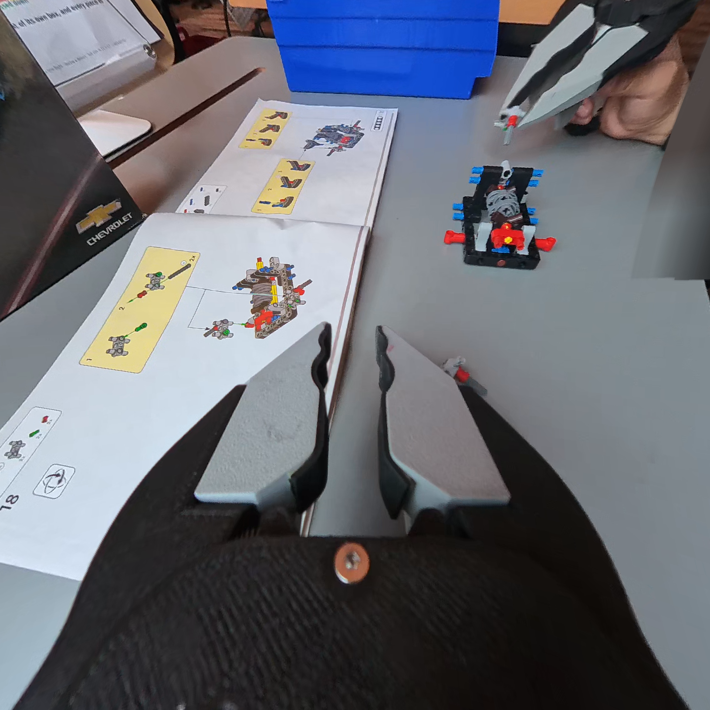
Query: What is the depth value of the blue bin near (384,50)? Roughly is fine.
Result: 0.39 m or so.
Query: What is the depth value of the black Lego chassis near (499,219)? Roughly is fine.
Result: 0.23 m or so.
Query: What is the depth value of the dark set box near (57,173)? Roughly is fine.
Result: 0.22 m or so.
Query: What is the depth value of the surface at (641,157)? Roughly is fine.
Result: 0.32 m or so.
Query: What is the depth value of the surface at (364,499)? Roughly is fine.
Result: 0.16 m or so.
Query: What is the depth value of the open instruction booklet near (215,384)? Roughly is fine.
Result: 0.19 m or so.
